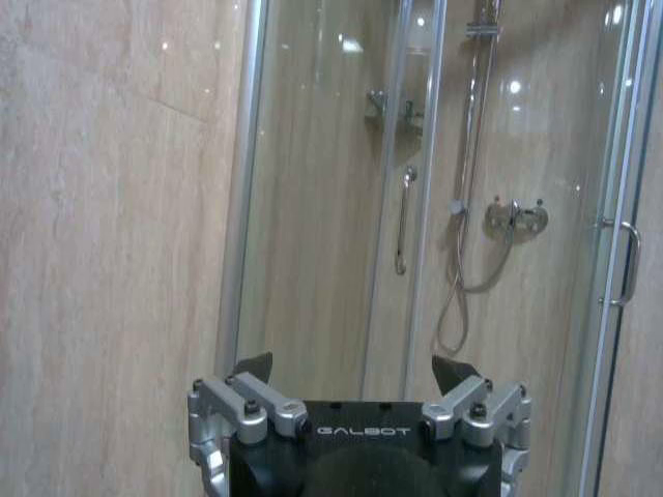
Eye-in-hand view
Tell me how far it is between the spot at pixel column 567, row 121 and the spot at pixel column 534, row 123.
A. 0.022 meters
B. 0.103 meters
C. 0.048 meters
B
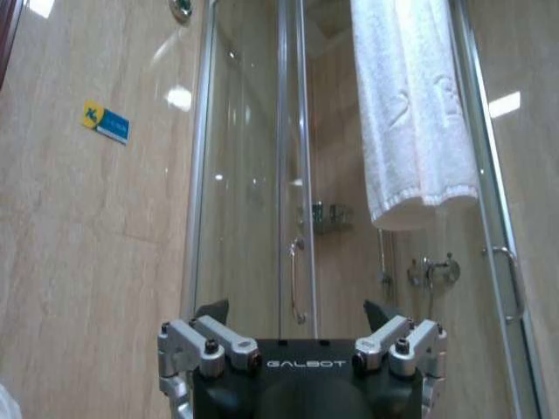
Tell me how far it is between the spot at pixel column 320, row 238 and the spot at pixel column 438, row 45.
A. 1.039 meters
B. 0.426 meters
C. 0.665 meters
A
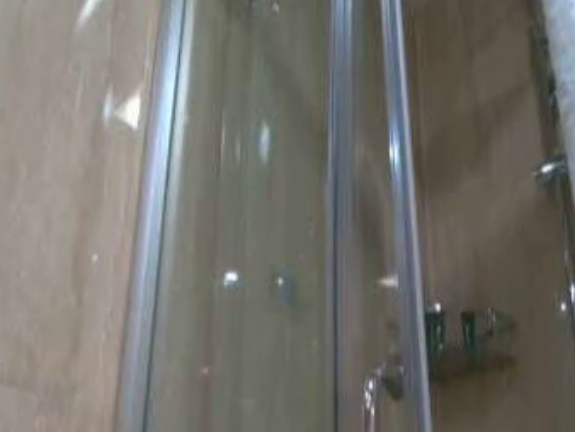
Tell me how far it is between the spot at pixel column 376, row 181 and the spot at pixel column 174, row 4.
A. 0.058 meters
B. 0.583 meters
C. 0.270 meters
D. 0.125 meters
B
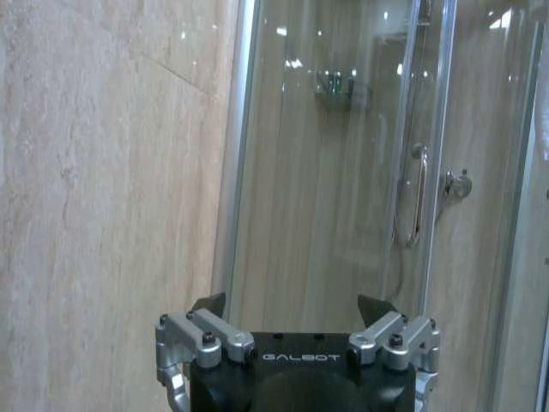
Tell me how far it is between the spot at pixel column 336, row 81 and the spot at pixel column 427, row 231.
A. 0.068 meters
B. 0.142 meters
C. 0.296 meters
C
